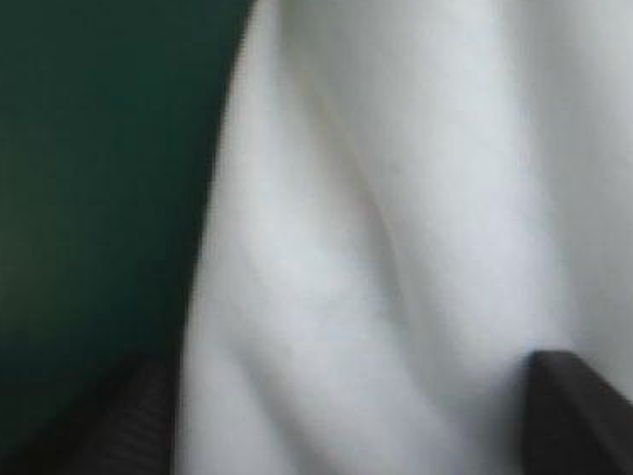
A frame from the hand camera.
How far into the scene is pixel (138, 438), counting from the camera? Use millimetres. Looks like 103 mm.
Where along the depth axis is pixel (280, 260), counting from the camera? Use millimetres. Roughly 121 mm.
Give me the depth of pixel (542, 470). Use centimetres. Roughly 11.2 cm from the viewpoint.
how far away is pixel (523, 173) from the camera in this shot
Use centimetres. Roughly 12.2 cm from the viewpoint.
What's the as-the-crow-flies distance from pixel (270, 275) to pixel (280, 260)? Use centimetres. It comes to 0.3 cm.
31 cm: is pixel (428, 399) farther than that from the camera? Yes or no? no
